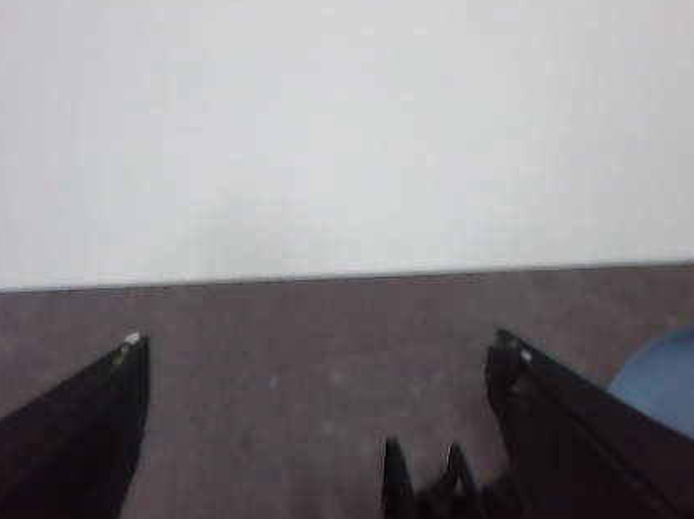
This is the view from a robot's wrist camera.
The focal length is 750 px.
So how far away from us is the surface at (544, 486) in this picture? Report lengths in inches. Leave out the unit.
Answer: 4.5
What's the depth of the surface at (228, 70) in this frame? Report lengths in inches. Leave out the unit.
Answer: 32.2
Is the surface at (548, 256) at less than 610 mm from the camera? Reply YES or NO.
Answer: NO
